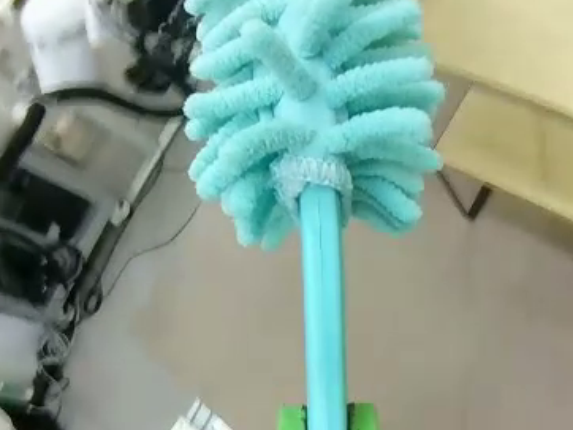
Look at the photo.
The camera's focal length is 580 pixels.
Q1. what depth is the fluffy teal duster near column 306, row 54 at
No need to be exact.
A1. 14 centimetres

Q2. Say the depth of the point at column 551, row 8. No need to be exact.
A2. 33 centimetres

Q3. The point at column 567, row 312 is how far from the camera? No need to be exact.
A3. 56 centimetres

